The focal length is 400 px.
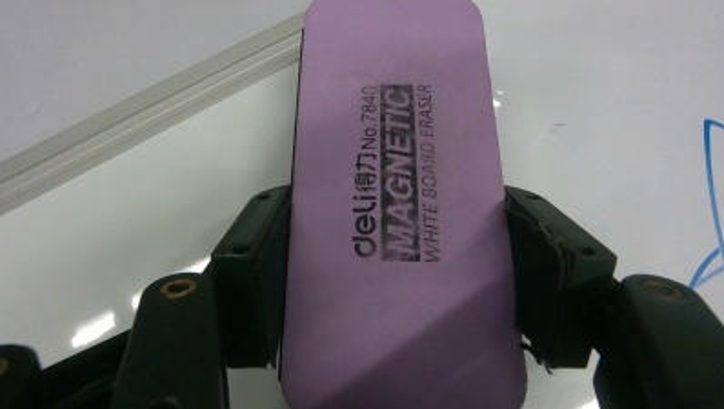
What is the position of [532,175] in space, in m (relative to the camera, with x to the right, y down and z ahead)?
(0.054, -0.009, 0.126)

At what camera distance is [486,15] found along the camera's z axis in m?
0.148

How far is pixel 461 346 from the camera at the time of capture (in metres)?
0.077

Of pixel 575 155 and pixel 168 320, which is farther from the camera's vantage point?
pixel 575 155

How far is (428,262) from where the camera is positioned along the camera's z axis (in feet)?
0.266

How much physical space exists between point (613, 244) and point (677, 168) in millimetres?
36

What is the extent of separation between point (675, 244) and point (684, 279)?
0.010 meters

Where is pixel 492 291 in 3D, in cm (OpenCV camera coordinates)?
(2.6, 1.8, 8.0)

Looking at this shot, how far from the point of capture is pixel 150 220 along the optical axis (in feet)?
0.404

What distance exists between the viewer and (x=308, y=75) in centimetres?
9.7

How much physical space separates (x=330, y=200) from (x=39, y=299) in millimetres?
99

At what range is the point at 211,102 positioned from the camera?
137 millimetres

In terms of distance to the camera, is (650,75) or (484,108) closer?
(484,108)

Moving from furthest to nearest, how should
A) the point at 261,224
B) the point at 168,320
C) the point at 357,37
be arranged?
the point at 357,37, the point at 261,224, the point at 168,320

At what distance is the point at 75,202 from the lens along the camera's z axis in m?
0.125

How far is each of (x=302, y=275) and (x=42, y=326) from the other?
3.53 inches

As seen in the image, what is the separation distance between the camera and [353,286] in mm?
80

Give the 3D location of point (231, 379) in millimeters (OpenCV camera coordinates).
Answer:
(-35, 48, 107)

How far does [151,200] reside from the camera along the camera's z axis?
0.125m

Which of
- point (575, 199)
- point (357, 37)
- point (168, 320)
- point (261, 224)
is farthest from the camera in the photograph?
point (575, 199)

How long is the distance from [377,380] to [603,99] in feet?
0.400

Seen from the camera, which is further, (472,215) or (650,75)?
(650,75)

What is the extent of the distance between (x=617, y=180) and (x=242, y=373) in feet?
0.417
